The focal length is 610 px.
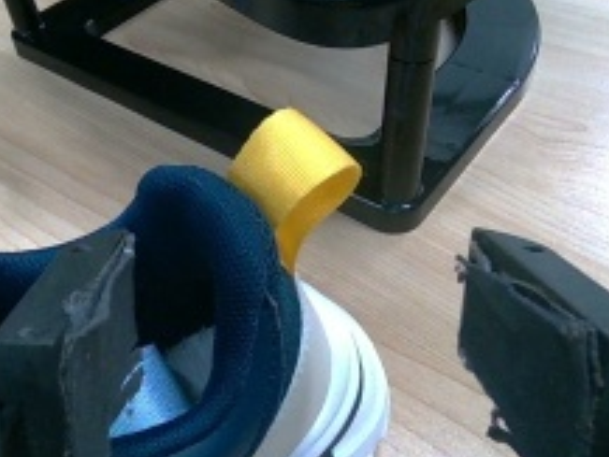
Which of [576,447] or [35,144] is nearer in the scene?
[576,447]

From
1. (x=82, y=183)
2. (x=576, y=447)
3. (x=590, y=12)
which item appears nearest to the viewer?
(x=576, y=447)

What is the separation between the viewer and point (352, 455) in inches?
6.59

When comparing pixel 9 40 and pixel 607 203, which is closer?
pixel 607 203

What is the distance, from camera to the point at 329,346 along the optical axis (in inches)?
6.48

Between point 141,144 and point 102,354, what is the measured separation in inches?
9.10

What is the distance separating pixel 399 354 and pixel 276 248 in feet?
0.353

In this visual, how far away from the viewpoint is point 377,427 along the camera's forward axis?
0.176 m

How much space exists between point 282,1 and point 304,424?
12.4 centimetres

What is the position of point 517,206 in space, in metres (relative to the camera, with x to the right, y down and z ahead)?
(0.087, -0.009, 0.260)

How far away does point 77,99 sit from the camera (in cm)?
32.1

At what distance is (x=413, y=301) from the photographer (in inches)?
9.03

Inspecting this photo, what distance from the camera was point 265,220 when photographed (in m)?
0.125

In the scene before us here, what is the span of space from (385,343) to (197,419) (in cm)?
11.0

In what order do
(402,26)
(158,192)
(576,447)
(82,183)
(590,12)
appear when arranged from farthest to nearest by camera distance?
(590,12)
(82,183)
(402,26)
(158,192)
(576,447)

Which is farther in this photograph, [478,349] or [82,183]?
[82,183]

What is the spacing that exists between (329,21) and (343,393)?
109 mm

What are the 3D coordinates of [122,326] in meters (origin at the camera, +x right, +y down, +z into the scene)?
(-0.027, 0.014, 0.087)

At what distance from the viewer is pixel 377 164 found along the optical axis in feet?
0.853

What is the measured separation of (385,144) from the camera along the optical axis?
0.749ft

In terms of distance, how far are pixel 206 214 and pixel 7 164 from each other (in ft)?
0.690

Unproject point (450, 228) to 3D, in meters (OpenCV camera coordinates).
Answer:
(0.058, 0.000, 0.253)

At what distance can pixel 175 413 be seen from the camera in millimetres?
144
